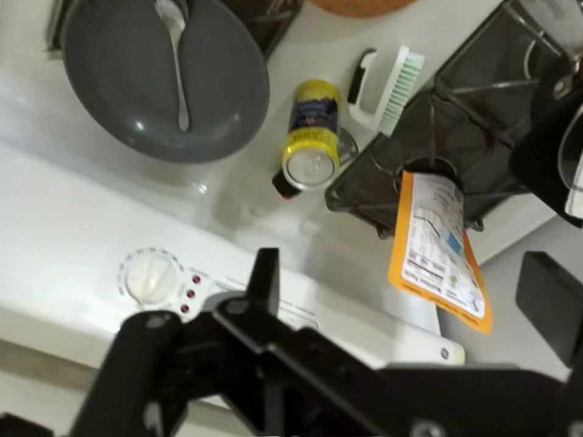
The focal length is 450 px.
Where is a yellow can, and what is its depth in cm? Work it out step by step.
Pixel: (310, 158)
Opposite edges: (288, 134), (337, 134)
Apparent size = 337 - 288 = 49 px
Actual size ≈ 5.0 cm
Distance from the camera = focal length * actual size / apparent size = 450 * 5.0 / 49 = 45.9 cm
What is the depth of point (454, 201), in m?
0.547
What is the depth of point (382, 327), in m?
0.620
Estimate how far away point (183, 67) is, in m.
0.474
